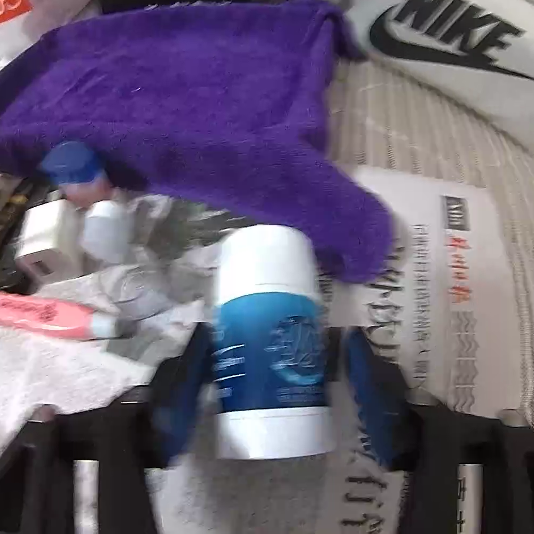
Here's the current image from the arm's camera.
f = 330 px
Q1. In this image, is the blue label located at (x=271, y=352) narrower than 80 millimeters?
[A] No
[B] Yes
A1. [B]

